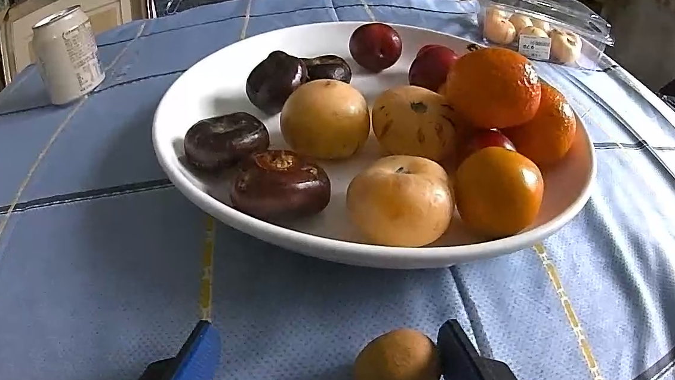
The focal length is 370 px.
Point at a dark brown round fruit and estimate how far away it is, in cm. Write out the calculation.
Position in the image: (276, 183)
Edge pixels: (232, 185), (330, 185)
Size in the image = 330 - 232 = 98 px
Physical size ≈ 3.9 cm
Distance = focal length · physical size / size in the image = 370 · 3.9 / 98 = 14.7 cm
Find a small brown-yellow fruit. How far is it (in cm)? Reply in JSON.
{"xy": [398, 369], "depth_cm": 10.3}
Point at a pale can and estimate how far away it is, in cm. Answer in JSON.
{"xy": [64, 40], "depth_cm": 23.1}
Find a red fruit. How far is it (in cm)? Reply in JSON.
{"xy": [375, 42], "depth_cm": 24.7}
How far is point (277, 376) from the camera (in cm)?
12.4
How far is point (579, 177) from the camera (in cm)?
15.0
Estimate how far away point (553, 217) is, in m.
0.130
